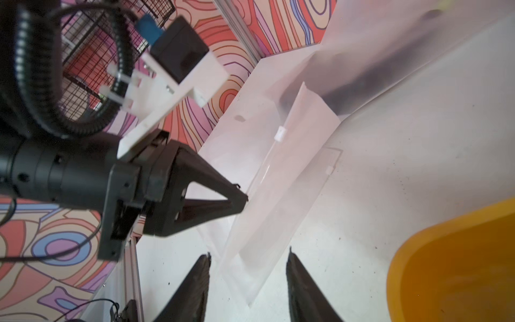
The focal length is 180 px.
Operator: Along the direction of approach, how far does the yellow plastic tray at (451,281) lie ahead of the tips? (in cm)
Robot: 3.1 centimeters or so.
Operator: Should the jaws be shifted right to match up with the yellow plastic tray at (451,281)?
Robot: yes
